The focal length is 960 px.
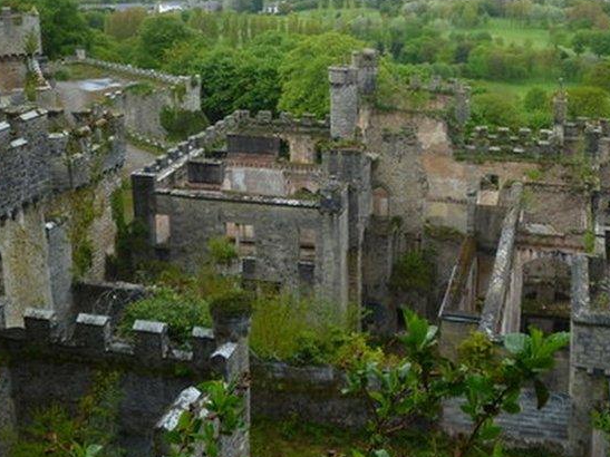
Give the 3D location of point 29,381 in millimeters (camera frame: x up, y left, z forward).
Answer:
(-2345, 4194, 15141)

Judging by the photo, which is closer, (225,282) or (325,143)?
(225,282)

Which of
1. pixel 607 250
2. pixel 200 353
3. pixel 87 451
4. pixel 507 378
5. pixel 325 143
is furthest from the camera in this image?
pixel 325 143

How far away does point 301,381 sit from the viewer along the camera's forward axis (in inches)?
791

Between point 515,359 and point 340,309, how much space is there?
24.0m

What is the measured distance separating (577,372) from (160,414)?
29.1 feet

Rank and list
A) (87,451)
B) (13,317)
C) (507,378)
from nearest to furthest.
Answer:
(507,378), (87,451), (13,317)

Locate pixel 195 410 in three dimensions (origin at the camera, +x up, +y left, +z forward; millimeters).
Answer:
(-1952, 1161, 10436)

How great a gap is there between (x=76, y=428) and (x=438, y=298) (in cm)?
2090

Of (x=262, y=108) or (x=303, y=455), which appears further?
(x=262, y=108)

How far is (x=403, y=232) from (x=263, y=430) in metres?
16.1

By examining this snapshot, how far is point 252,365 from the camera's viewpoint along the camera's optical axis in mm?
20301

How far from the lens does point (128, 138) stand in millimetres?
40217

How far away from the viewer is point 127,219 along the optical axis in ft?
94.6

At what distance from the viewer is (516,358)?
454cm

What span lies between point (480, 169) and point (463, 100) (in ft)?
9.09

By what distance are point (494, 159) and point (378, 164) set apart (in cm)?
422

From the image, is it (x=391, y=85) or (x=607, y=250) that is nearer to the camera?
(x=607, y=250)

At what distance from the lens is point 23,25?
4710cm

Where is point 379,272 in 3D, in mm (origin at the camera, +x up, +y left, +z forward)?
(-1503, -2554, 32692)

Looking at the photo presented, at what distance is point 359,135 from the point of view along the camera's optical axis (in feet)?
113

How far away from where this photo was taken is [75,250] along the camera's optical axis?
23278mm

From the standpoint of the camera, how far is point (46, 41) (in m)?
63.6
